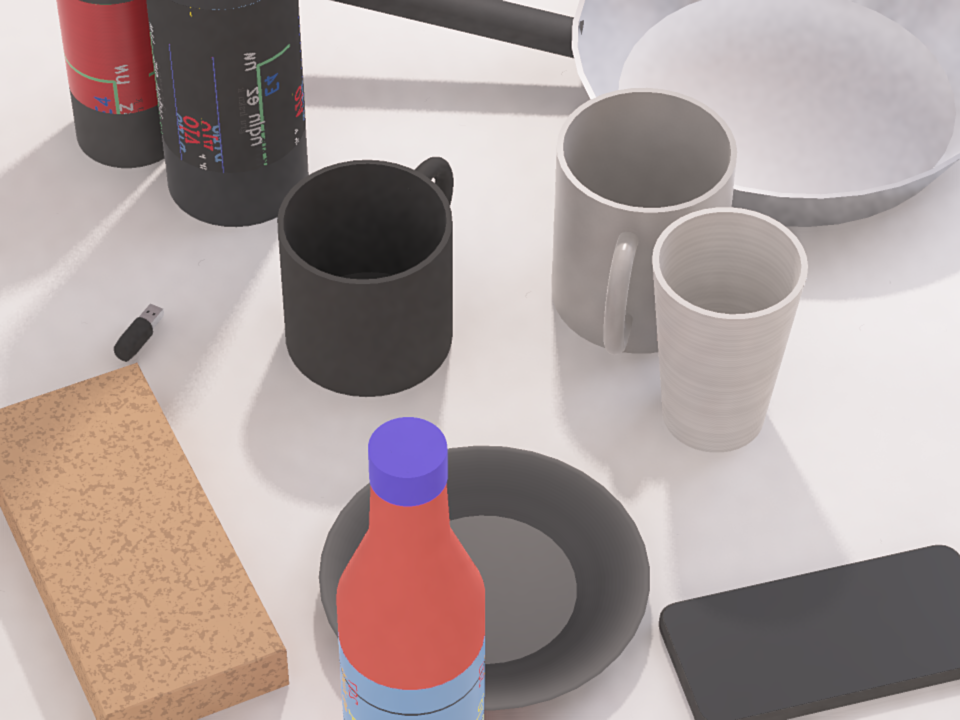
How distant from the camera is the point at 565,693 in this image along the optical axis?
3.870 feet

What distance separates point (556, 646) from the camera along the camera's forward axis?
1208 mm

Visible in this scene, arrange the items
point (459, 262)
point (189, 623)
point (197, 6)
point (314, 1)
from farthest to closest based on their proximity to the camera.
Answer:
point (314, 1)
point (459, 262)
point (197, 6)
point (189, 623)

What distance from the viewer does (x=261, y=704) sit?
1.194 metres

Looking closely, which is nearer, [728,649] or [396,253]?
[728,649]

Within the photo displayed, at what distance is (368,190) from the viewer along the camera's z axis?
132.5 centimetres

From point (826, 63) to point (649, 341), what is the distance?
0.241 metres

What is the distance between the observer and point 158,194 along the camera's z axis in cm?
141.2

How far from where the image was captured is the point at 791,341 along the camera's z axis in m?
1.344

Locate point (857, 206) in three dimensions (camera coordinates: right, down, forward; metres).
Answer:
(0.196, -0.080, 1.373)

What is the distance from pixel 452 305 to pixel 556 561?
0.509ft

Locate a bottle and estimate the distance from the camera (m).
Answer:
(410, 591), 1.029 m

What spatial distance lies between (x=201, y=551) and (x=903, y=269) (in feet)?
1.338

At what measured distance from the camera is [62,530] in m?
1.224

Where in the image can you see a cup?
(721,349)

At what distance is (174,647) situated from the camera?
3.871 ft

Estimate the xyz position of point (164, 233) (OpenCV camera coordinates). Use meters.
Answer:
(-0.166, -0.067, 1.392)

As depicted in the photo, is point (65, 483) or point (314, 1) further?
point (314, 1)

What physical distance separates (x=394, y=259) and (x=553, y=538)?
0.190 m
